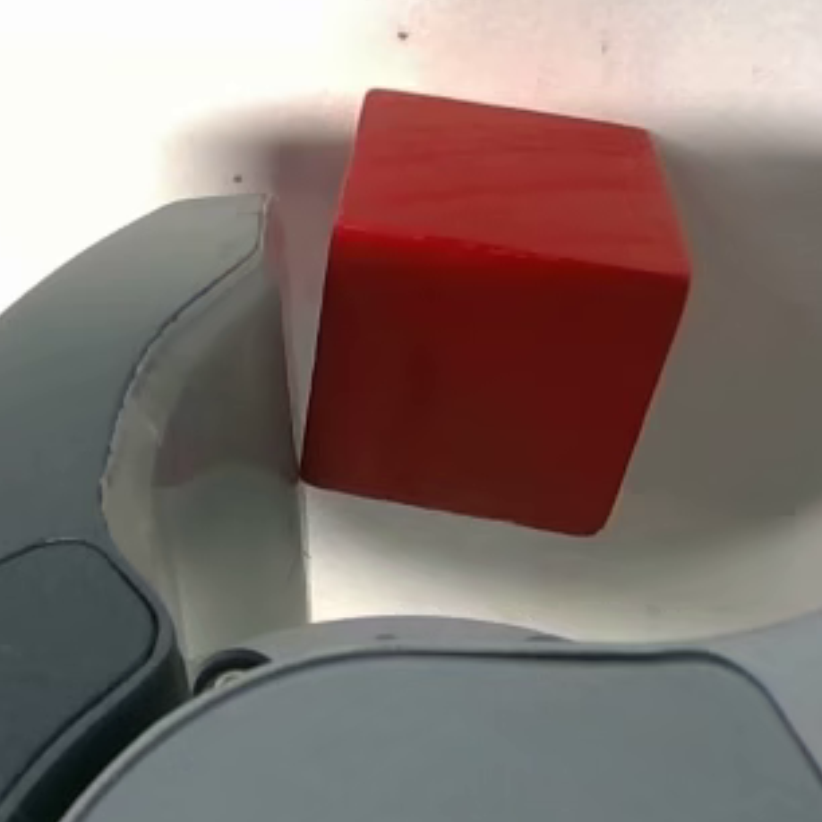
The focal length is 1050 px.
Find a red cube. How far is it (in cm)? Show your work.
Pixel: (509, 272)
Opposite edges: (327, 284), (671, 342)
Apparent size = √((671 - 327)² + (342 - 284)²) = 349 px
Real size ≈ 3.7 cm
Depth = focal length × real size / apparent size = 1050 × 3.7 / 349 = 11.1 cm
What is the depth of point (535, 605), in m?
0.198
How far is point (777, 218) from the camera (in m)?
0.147
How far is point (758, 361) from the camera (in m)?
0.160
